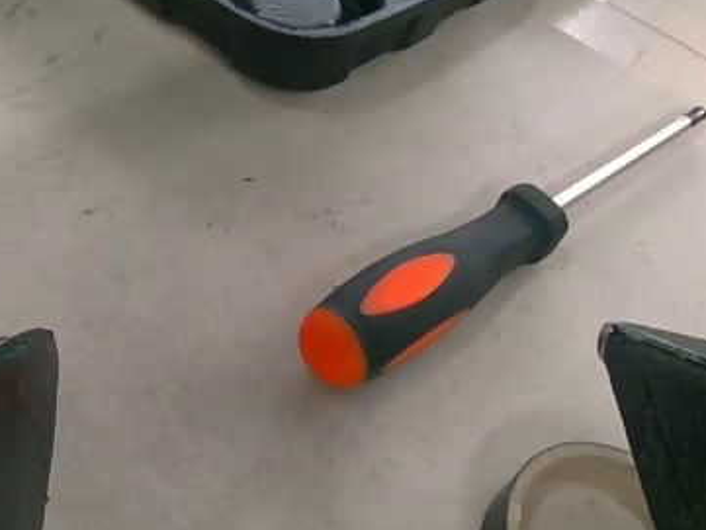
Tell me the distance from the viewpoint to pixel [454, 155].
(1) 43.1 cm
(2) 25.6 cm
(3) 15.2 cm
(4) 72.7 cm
2
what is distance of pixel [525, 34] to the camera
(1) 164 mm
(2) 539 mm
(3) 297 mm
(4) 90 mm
3
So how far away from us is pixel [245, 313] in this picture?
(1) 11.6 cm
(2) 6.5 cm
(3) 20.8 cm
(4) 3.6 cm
3
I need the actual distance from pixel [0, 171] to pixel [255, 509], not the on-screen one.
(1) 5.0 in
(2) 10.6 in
1
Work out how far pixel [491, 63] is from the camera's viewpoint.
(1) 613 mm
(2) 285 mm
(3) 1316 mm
2
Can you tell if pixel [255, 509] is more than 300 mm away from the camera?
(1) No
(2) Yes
1
